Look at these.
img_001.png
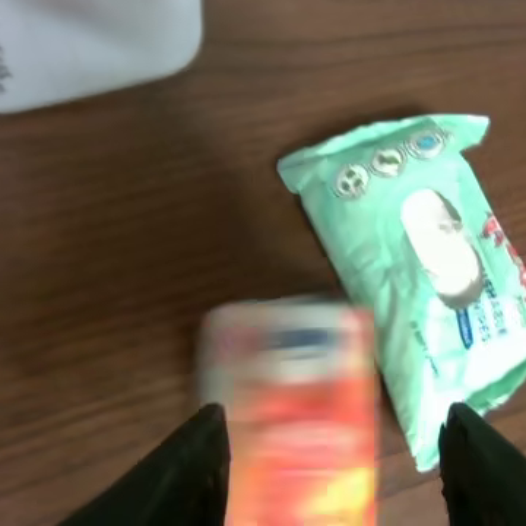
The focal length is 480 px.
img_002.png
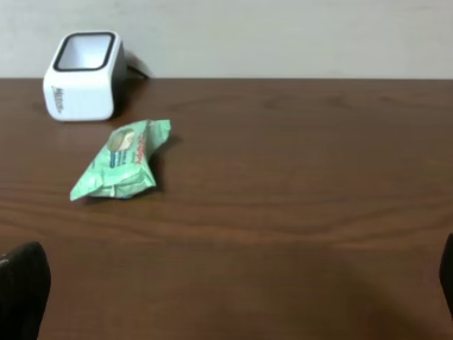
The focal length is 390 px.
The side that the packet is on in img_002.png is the left.
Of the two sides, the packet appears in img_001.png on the right.
